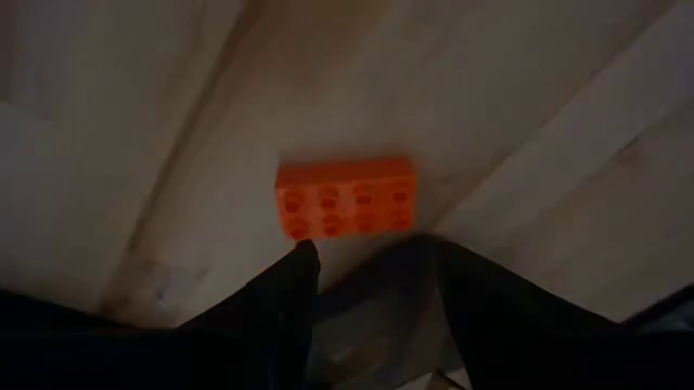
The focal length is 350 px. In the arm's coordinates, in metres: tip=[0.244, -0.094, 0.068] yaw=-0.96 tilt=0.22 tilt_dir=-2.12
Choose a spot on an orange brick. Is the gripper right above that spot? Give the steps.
Orange brick: at (341, 198)
Going straight down, the gripper lands at: (359, 165)
Error right in the picture ≈ -0.009 m
Error up in the picture ≈ -0.013 m
Picture right, in the arm's axes = (cos(yaw), sin(yaw)) = (cos(-0.96), sin(-0.96)) = (0.574, -0.819)
Picture up, in the arm's axes = (-sin(yaw), cos(yaw)) = (0.819, 0.574)
Move = error right * picture right + error up * picture up = -0.009 * (0.574, -0.819) + (-0.013) * (0.819, 0.574) = (-0.016, 0.000) m
Target = tip + move = (0.244, -0.094) + (-0.016, 0.000) = (0.228, -0.094) m
Distance to move = sqrt((-0.016)^2 + 0.000^2) = 0.016 m
Lined up (within 0.02 m)? 0.016 < 0.02, so yes
